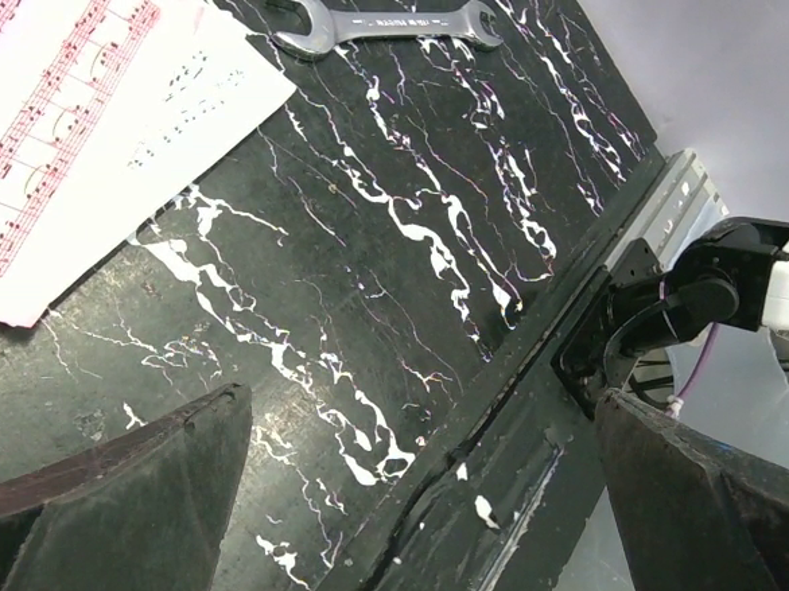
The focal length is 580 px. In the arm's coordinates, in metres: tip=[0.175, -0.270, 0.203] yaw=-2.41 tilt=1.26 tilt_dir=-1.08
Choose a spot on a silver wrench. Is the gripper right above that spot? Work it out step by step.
Silver wrench: pixel (334, 26)
Spot straight below the gripper: (198, 452)
Offset right in the image ≈ 0.052 m
Offset up in the image ≈ 0.289 m
Image right, in the arm's axes = (cos(yaw), sin(yaw)) = (cos(-2.41), sin(-2.41)) = (-0.744, -0.668)
Image up, in the arm's axes = (-sin(yaw), cos(yaw)) = (0.668, -0.744)
Move = offset right × image right + offset up × image up = 0.052 × (-0.744, -0.668) + 0.289 × (0.668, -0.744) = (0.154, -0.250) m
Target = tip + move = (0.175, -0.270) + (0.154, -0.250) = (0.329, -0.520) m
Length of the move = √(0.154² + (-0.250)²) = 0.294 m
Lined up (within 0.02 m)? 0.294 ≥ 0.02, so no
